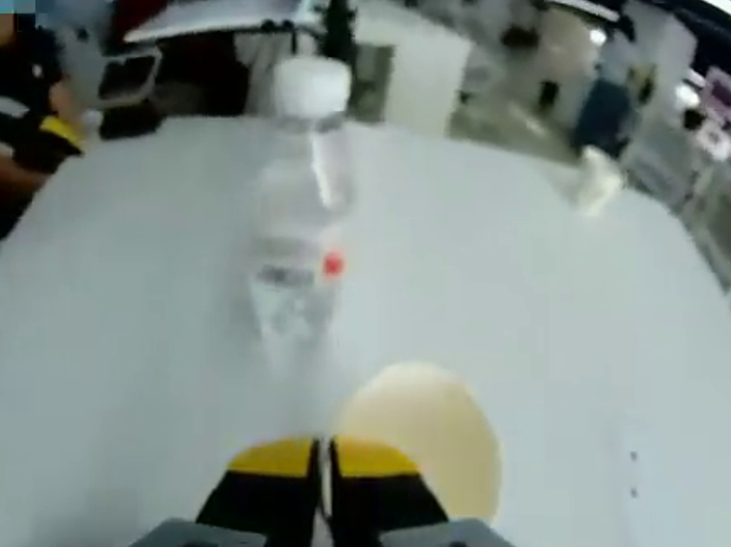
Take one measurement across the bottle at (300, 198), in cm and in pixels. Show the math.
Physical size ≈ 4.5 cm
Edge pixels: (256, 195), (353, 202)
Apparent size = √((353 - 256)² + (202 - 195)²) = 97 px
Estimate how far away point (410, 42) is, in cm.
140.8
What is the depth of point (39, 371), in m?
0.196
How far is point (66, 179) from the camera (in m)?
0.346
